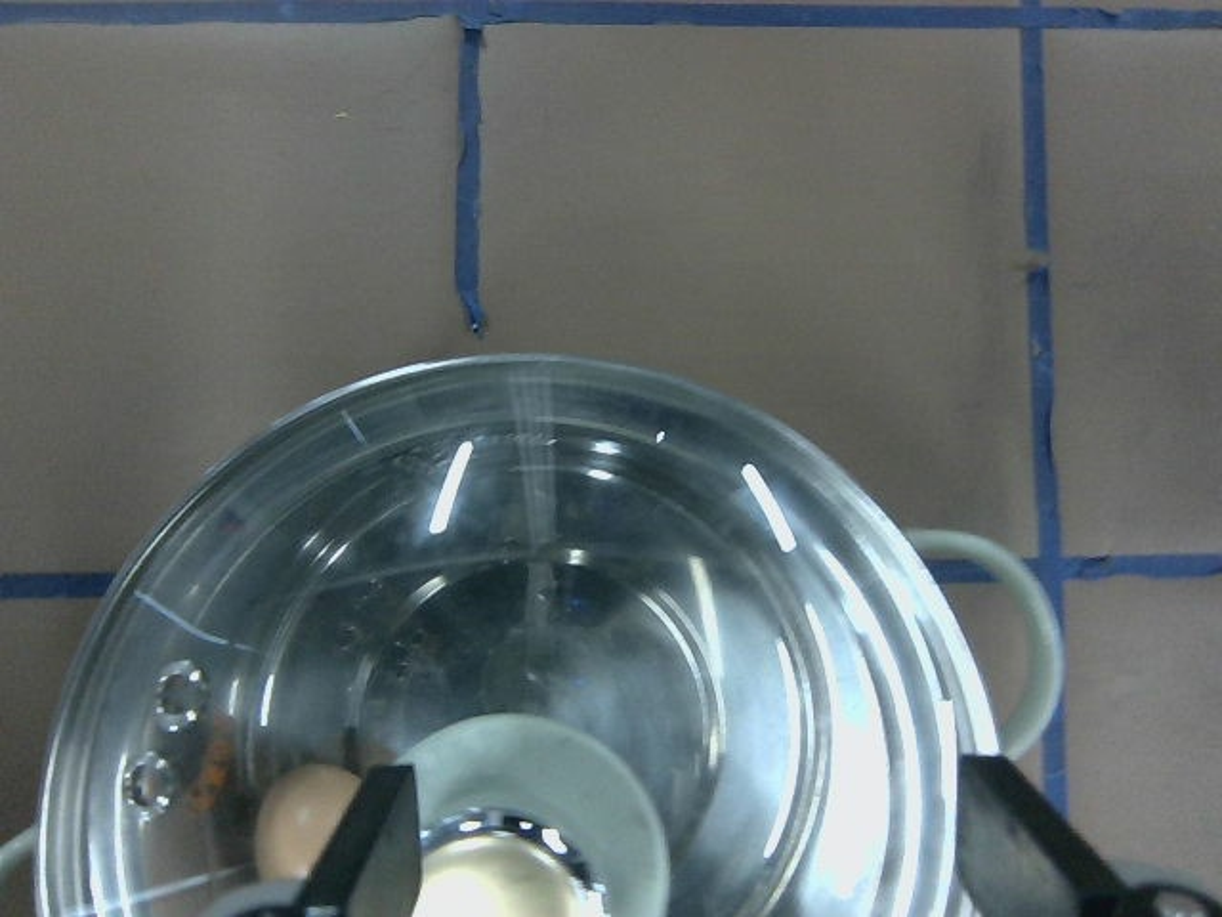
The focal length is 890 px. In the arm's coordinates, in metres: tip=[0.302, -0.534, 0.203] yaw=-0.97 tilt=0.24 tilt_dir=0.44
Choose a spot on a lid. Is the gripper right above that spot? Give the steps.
Lid: at (600, 549)
Where the gripper would land: (633, 676)
Offset right in the image ≈ -0.011 m
Offset up in the image ≈ 0.046 m
Image right, in the arm's axes = (cos(yaw), sin(yaw)) = (cos(-0.97), sin(-0.97)) = (0.565, -0.825)
Image up, in the arm's axes = (-sin(yaw), cos(yaw)) = (0.825, 0.565)
Move = offset right * image right + offset up * image up = -0.011 * (0.565, -0.825) + 0.046 * (0.825, 0.565) = (0.032, 0.035) m
New position = tip + move = (0.302, -0.534) + (0.032, 0.035) = (0.334, -0.499) m
Distance to move = sqrt(0.032^2 + 0.035^2) = 0.047 m
Lined up (within 0.02 m)? 0.047 >= 0.02, so no
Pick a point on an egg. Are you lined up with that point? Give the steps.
Egg: at (302, 807)
Where the gripper would land: (633, 676)
Offset right in the image ≈ -0.109 m
Offset up in the image ≈ -0.035 m
Image right, in the arm's axes = (cos(yaw), sin(yaw)) = (cos(-0.97), sin(-0.97)) = (0.565, -0.825)
Image up, in the arm's axes = (-sin(yaw), cos(yaw)) = (0.825, 0.565)
Move = offset right * image right + offset up * image up = -0.109 * (0.565, -0.825) + (-0.035) * (0.825, 0.565) = (-0.090, 0.070) m
New position = tip + move = (0.302, -0.534) + (-0.090, 0.070) = (0.212, -0.464) m
Distance to move = sqrt((-0.090)^2 + 0.070^2) = 0.114 m
Lined up (within 0.02 m)? 0.114 >= 0.02, so no
